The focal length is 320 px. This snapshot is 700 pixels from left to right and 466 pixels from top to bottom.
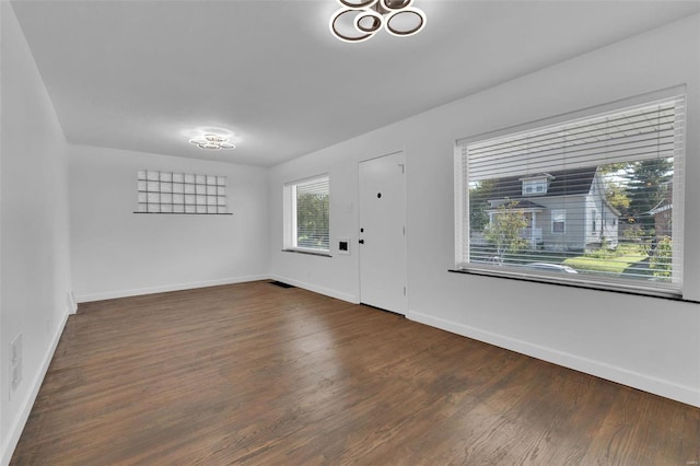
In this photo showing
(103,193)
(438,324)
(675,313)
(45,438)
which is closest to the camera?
(45,438)

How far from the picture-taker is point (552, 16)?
1956 millimetres

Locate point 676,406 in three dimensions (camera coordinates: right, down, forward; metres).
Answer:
(2.02, 1.07, 1.97)

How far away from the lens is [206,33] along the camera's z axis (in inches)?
81.7

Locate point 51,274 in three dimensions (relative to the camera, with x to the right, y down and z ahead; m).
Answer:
(-2.78, 0.38, 2.96)

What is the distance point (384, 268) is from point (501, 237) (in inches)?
62.1

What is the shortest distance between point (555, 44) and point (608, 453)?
2528mm

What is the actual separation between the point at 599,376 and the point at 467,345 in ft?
3.19

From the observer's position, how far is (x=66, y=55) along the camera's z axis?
2.30 meters

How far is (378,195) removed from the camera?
14.0 feet

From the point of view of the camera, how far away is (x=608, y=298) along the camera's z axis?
230 centimetres

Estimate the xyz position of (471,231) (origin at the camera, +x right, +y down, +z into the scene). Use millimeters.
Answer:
(1258, -17, 3279)

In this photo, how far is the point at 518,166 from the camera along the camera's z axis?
9.48ft

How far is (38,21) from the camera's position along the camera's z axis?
1.94 meters

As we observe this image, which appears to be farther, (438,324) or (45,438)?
(438,324)

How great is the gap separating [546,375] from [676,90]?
83.3 inches

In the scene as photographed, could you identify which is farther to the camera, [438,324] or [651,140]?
[438,324]

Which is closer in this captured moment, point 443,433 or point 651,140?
point 443,433

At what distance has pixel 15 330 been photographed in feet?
5.90

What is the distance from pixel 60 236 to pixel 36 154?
5.38 ft

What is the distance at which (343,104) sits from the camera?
3309 millimetres

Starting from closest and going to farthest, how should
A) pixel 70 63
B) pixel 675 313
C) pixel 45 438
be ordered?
pixel 45 438
pixel 675 313
pixel 70 63

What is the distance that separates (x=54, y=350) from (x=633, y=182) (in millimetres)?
4932
